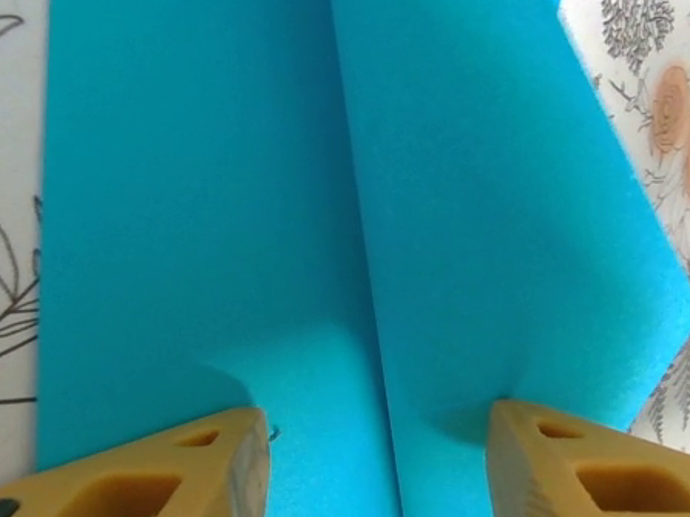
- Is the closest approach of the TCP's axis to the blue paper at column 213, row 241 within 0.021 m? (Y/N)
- N
